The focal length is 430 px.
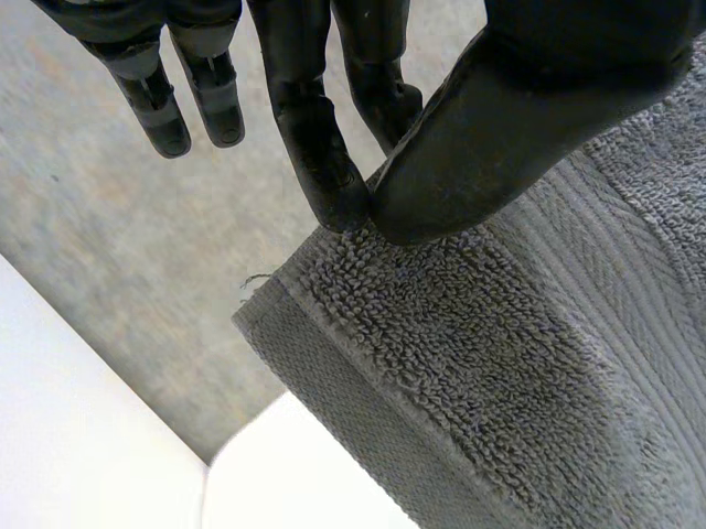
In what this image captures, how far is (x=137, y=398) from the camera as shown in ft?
2.110

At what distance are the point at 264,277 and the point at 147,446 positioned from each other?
0.290 metres

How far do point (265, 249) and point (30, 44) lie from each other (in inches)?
16.68

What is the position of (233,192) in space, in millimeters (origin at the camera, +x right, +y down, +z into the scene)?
(-189, -119, 678)

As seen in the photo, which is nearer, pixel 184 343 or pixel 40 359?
pixel 40 359

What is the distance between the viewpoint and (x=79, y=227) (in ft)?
2.056

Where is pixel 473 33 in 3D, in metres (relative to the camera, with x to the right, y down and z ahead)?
(0.212, -0.417, 0.762)

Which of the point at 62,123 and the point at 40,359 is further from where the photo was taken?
the point at 62,123

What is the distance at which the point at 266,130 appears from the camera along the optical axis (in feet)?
2.240

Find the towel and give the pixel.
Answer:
[462, 365]

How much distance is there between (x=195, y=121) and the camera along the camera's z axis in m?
0.658

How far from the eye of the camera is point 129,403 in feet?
2.012

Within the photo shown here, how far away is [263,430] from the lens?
654 mm

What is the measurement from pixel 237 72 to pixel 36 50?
0.879 ft

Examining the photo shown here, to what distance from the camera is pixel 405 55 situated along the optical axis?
2.404 feet

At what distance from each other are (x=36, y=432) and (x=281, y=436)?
0.922 ft

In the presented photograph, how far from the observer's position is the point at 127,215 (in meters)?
0.642
